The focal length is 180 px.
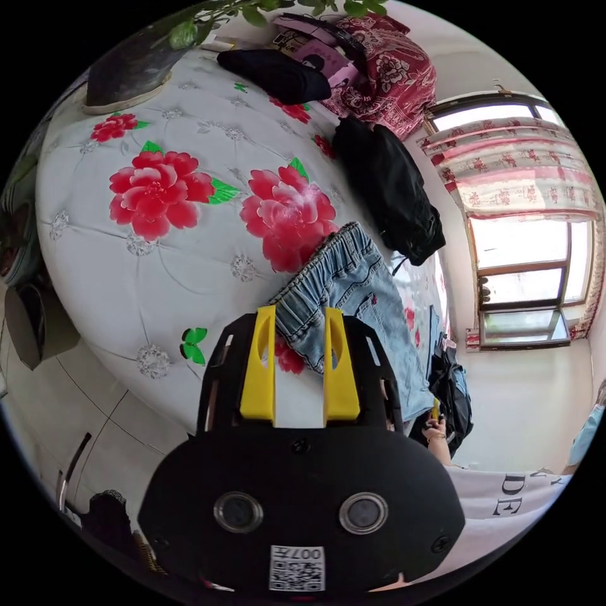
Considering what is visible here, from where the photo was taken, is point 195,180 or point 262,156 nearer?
point 195,180

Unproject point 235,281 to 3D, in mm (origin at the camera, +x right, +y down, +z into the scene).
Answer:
(-84, -32, 203)

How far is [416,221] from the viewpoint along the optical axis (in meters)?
0.40

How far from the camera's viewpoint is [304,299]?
213 millimetres

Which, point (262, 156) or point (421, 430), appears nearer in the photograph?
point (262, 156)

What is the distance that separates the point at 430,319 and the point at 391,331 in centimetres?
75.8

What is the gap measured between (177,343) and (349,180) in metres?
0.52

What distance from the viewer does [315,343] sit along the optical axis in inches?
9.03

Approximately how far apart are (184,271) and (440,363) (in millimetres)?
1320

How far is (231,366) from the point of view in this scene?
0.08 metres

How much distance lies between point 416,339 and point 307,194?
731 millimetres

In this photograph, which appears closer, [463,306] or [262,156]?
[262,156]

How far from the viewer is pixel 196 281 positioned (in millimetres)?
173

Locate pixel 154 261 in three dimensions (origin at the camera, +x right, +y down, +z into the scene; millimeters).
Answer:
(-156, -48, 141)

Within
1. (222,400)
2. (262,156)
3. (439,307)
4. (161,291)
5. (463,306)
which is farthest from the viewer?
(463,306)

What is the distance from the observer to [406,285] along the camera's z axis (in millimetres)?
634

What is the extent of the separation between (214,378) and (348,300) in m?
0.26

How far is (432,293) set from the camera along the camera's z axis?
1045 millimetres

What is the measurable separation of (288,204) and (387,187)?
0.891ft

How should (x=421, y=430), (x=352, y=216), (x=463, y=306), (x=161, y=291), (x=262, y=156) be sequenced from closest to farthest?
(x=161, y=291), (x=262, y=156), (x=352, y=216), (x=421, y=430), (x=463, y=306)

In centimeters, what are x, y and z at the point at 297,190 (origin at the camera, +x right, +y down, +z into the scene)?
(-1.5, -21.0, 27.8)

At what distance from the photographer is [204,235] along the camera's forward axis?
18.0cm

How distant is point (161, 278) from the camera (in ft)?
0.48
